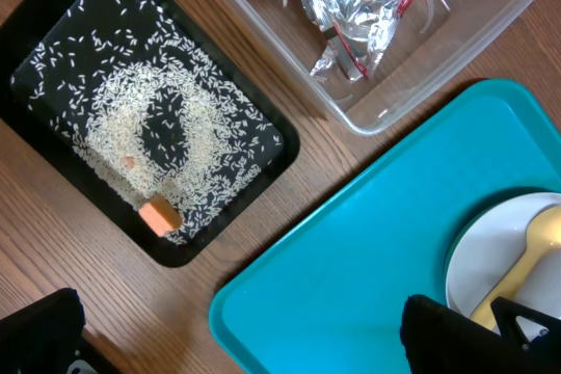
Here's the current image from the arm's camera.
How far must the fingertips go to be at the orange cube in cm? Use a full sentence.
From the end effector fingertips to the orange cube it is 24.1cm.
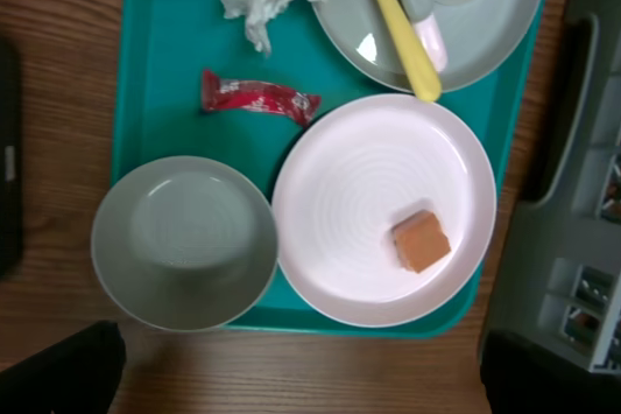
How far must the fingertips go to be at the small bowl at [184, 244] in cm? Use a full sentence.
From the end effector fingertips to the small bowl it is 21.8cm.
